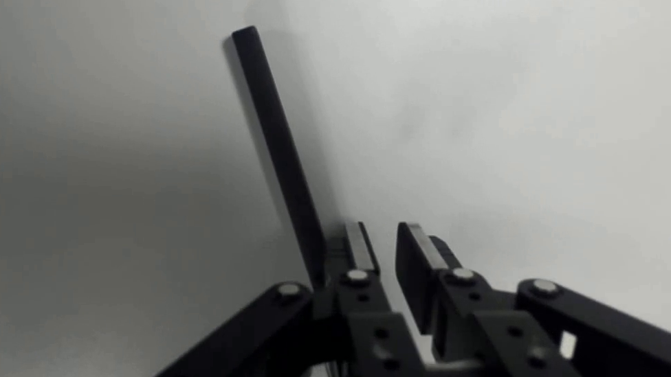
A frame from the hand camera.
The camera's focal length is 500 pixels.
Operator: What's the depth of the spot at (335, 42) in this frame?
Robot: 190 mm
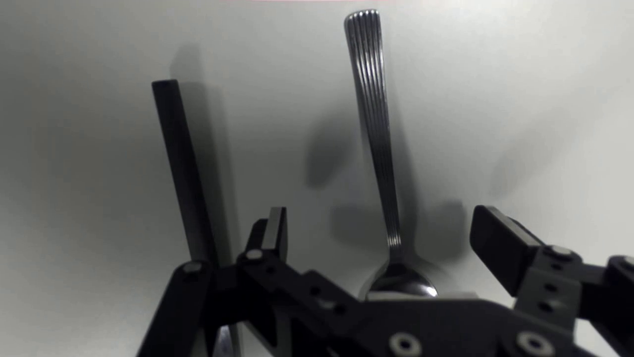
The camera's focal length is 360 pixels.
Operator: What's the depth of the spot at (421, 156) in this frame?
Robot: 174 mm
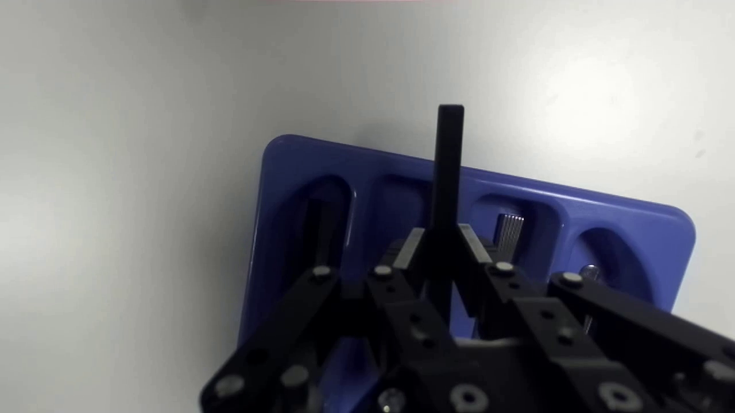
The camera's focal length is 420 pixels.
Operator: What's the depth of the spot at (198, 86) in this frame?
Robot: 337 mm
